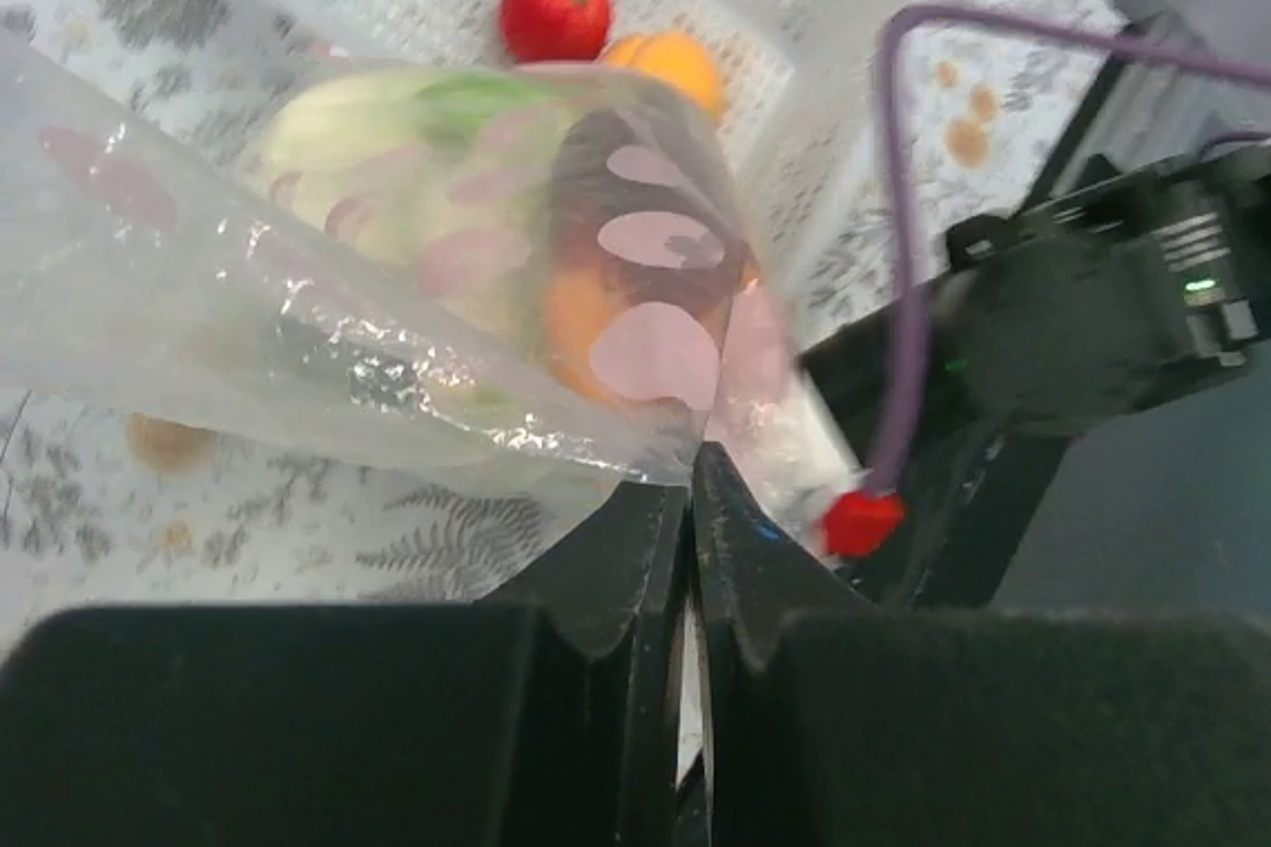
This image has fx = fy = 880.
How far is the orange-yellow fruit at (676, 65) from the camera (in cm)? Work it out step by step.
Actual span: about 6.3 cm
Edges: (625, 38), (723, 90)
Apparent span = sqrt((723 - 625)^2 + (90 - 38)^2) = 111 px
Distance = focal length * actual span / apparent span = 880 * 6.3 / 111 = 49.9 cm
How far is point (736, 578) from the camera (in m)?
0.084
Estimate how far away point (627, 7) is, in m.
0.570
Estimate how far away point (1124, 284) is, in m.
0.245
